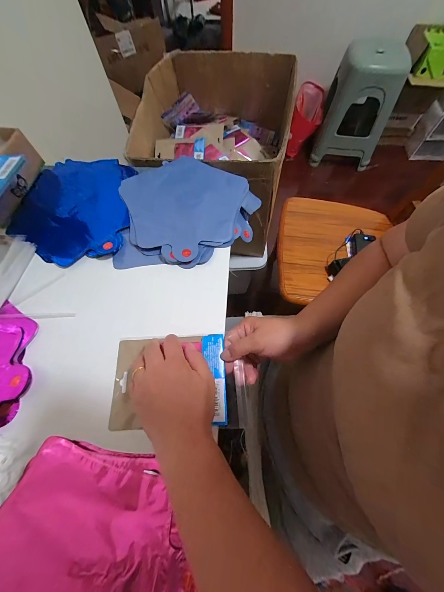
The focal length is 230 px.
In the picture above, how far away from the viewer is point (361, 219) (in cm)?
83.8

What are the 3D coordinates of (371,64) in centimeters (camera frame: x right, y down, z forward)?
(78.8, -121.9, 119.1)

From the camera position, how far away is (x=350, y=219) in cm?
83.5

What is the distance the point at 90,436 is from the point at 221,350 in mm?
197

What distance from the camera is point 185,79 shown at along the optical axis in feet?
2.486

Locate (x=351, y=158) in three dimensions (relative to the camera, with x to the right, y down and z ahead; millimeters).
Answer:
(877, -934, 1533)

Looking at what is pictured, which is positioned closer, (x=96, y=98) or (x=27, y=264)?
(x=27, y=264)

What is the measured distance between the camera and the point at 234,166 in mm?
500

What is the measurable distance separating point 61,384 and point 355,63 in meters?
1.767

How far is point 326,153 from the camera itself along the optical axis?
150.6 cm

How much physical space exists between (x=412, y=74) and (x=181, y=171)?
1804 mm

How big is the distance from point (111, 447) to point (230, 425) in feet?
0.489

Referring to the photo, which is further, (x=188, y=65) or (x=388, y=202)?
(x=388, y=202)

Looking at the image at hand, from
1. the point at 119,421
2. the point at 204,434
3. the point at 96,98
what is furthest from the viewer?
the point at 96,98

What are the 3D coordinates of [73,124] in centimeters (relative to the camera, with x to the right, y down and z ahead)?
(-72.2, -83.0, 109.5)

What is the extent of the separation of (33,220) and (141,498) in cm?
47.9

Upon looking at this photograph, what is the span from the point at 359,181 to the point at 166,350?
6.520 ft

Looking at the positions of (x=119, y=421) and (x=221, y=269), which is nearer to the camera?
(x=119, y=421)

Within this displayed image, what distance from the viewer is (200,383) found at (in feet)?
0.801

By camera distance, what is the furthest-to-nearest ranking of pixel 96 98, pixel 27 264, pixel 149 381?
pixel 96 98 → pixel 27 264 → pixel 149 381

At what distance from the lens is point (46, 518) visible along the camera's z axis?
0.252 meters

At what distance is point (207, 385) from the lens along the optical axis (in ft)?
0.805

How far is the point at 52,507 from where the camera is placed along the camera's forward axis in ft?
0.835
